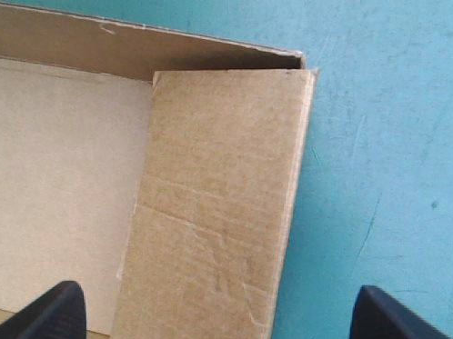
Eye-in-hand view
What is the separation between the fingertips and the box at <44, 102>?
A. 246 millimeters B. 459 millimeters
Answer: A
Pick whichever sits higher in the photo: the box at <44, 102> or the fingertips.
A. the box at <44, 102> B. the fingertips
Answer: A
